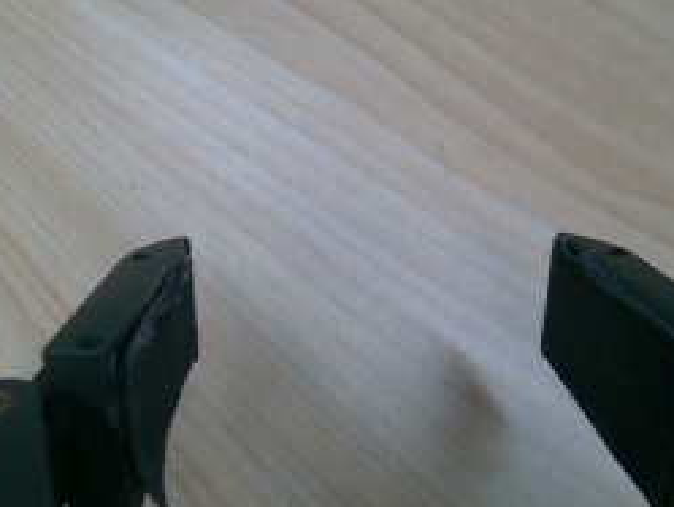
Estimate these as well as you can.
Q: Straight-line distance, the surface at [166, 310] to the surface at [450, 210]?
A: 8.0 centimeters
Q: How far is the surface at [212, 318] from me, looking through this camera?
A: 12.3 centimeters
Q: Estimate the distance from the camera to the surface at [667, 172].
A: 14.9 centimeters
